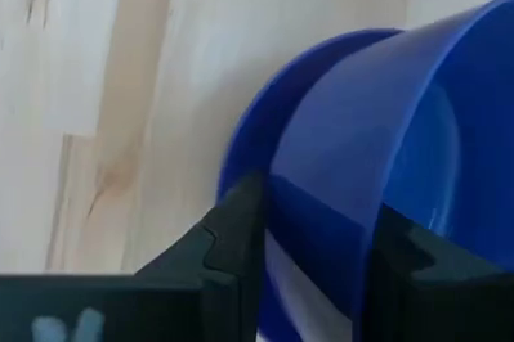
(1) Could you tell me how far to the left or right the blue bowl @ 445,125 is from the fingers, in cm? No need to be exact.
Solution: right: 6
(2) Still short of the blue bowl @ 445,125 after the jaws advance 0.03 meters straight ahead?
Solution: yes
